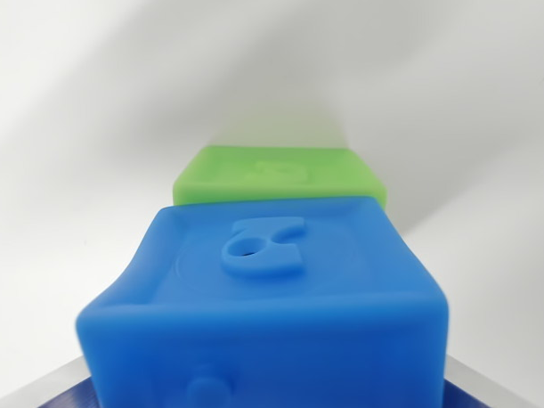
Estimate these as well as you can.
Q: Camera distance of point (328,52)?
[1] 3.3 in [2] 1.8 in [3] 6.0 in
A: 3
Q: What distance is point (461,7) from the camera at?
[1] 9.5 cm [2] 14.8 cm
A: 2
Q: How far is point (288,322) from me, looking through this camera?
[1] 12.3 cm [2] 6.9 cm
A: 2
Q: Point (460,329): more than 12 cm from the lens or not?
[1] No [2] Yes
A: 2
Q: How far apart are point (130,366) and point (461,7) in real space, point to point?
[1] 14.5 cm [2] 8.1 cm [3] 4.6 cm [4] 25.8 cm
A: 1
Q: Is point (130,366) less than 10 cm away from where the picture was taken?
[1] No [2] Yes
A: 2
